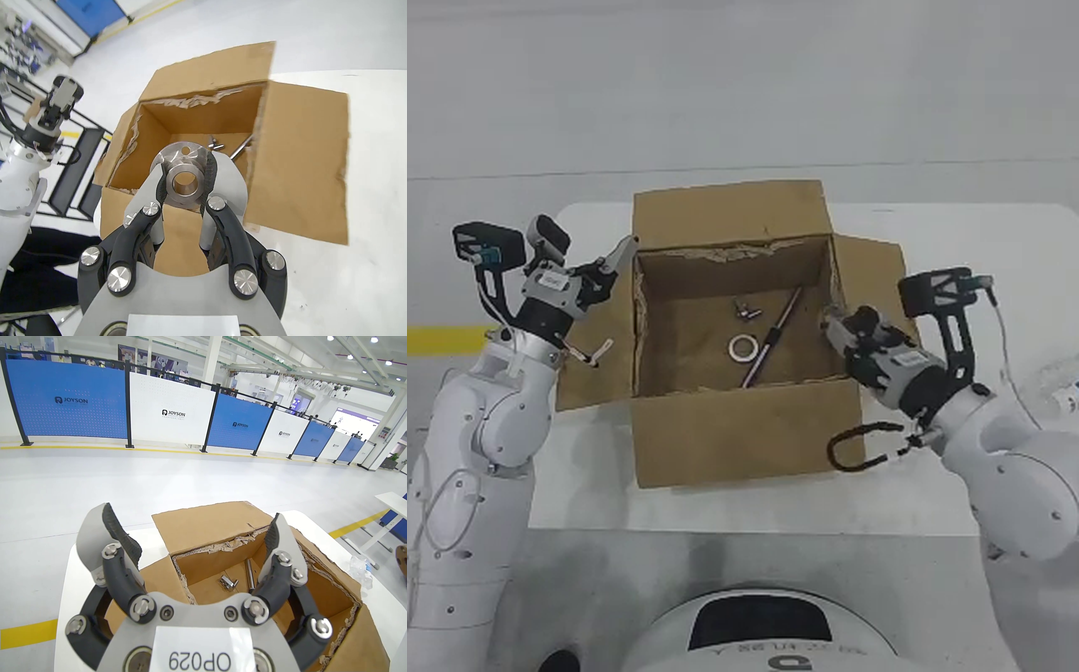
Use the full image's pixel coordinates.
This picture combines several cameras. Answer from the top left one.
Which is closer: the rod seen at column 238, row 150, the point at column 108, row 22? The rod seen at column 238, row 150
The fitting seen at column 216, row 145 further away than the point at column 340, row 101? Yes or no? Yes
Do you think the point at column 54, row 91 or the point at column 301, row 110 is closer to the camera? The point at column 301, row 110
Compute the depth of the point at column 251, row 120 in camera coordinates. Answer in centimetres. 38.6 cm
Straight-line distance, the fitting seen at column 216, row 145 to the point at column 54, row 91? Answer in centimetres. 38.2 cm
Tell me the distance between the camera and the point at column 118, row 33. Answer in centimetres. 284.9 cm
